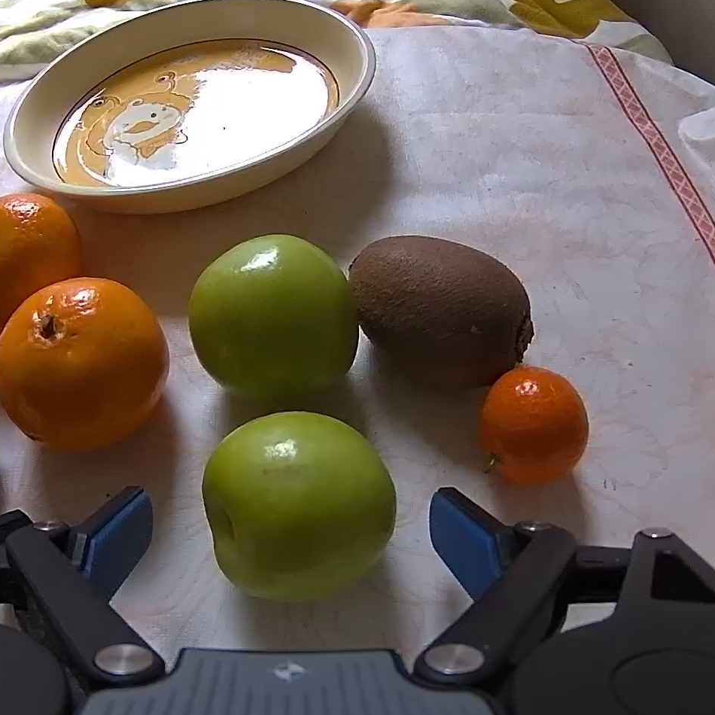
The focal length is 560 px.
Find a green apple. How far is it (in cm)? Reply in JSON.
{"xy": [297, 493], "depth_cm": 13.4}
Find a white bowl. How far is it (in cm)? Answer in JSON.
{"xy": [297, 24], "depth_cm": 30.3}
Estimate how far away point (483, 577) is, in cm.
10.0
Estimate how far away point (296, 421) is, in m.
0.147
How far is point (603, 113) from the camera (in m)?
0.272
